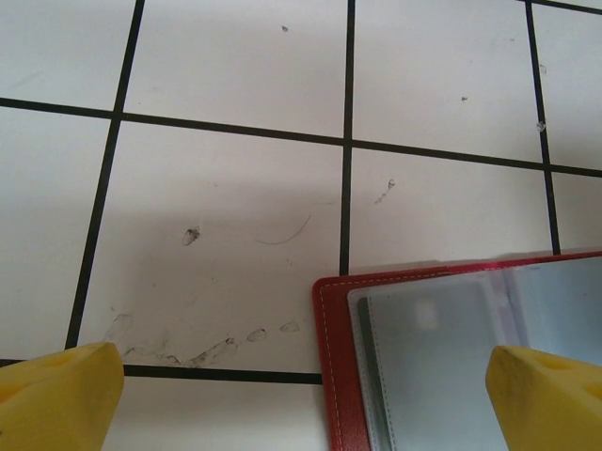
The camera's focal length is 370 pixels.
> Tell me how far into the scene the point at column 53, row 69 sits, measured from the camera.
156 millimeters
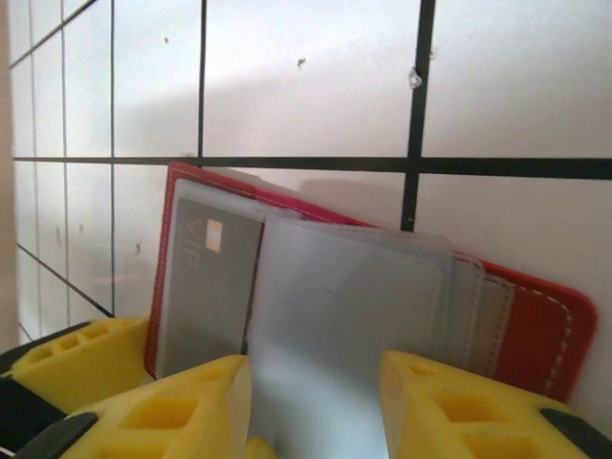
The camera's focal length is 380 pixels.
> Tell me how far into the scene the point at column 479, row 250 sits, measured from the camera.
84 millimeters
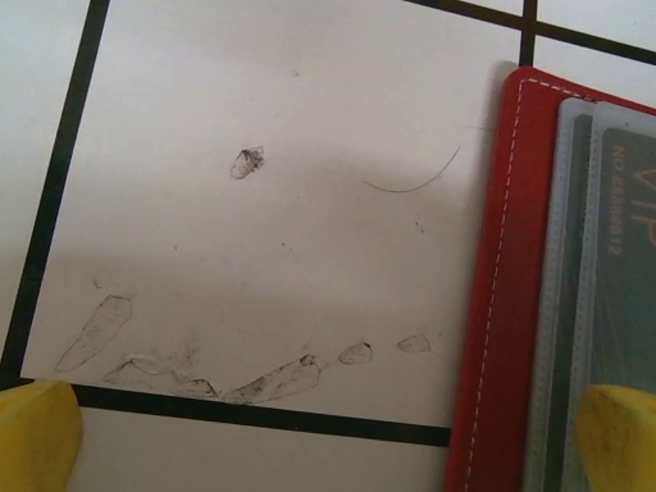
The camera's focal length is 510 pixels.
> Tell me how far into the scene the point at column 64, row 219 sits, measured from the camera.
100 millimeters
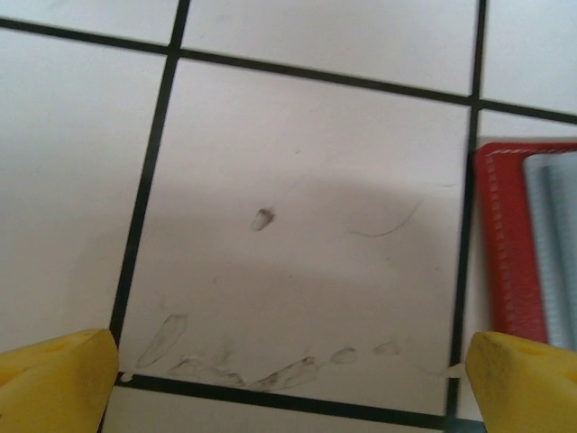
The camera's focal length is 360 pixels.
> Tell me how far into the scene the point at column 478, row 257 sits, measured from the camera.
110 millimeters
